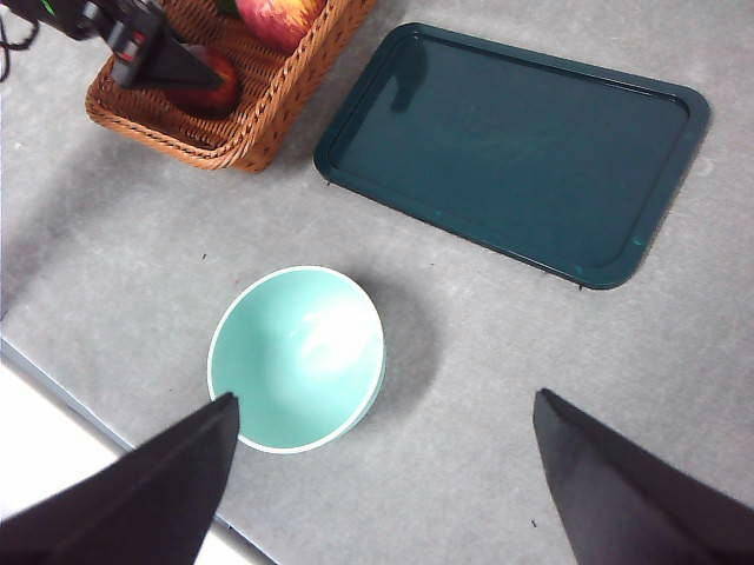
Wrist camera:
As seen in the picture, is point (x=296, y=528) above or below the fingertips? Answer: Below
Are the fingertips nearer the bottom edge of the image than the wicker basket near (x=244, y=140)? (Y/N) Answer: Y
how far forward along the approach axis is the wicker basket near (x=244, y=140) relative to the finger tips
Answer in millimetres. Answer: 310 mm
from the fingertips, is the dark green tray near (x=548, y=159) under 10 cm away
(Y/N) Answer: N
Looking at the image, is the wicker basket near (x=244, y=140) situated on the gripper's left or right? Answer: Left
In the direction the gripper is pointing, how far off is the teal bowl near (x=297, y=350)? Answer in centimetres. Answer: 24.4 cm
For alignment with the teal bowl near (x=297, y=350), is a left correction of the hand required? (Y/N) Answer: Y
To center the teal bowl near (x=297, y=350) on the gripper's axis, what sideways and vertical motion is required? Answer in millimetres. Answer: Left by 66 mm, down by 118 mm
